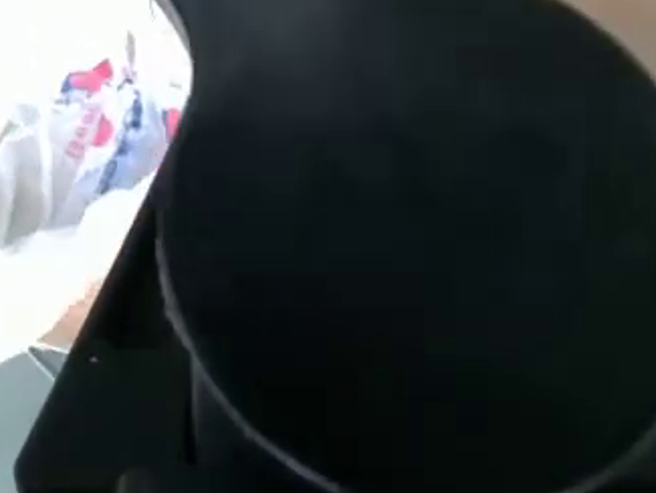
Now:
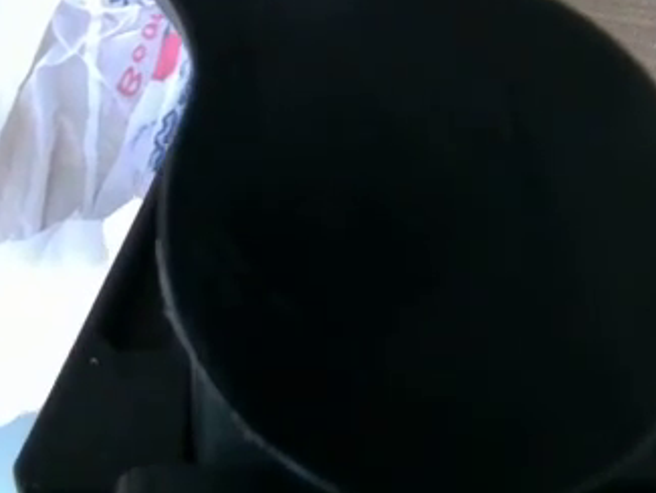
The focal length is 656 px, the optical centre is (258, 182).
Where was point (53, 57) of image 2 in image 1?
[15, 135]
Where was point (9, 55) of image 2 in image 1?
out of view
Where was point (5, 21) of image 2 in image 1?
out of view
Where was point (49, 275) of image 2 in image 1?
[60, 237]
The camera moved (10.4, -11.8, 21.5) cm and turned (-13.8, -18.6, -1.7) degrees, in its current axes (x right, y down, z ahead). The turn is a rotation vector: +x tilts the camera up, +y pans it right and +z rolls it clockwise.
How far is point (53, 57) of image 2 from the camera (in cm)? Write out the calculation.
Match in image 1: (15, 135)
Lens distortion: small
Without the rotation = (15, 135) rotated by (13.8, 18.6, 1.7) degrees = (237, -27)
Disparity in x = 237 − 53 = 184 px
Pixels from centre = 237 − 258 = -21 px
Depth = (focal length × move right − pixels from centre × move ahead) ÷ disparity = (656 × 10.4 − (-21) × 21.5) ÷ 184 = (6822.4 − (-451.5)) ÷ 184 = 7273.9 ÷ 184 = 39.5 cm
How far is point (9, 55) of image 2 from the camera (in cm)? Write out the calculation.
Match in image 1: out of view, so can't triangulate
Depth by eye ≈ 40.3 cm
